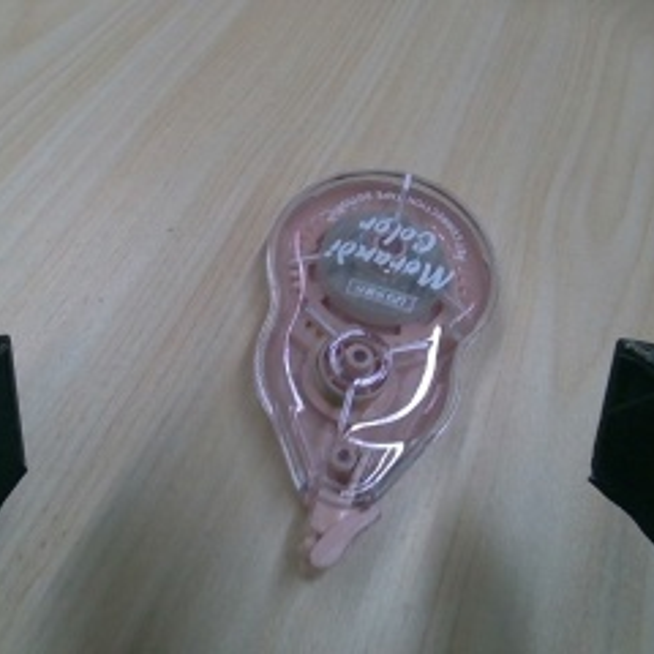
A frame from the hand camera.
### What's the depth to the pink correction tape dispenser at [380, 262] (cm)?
~13.5cm

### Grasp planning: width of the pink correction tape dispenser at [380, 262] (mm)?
~44mm

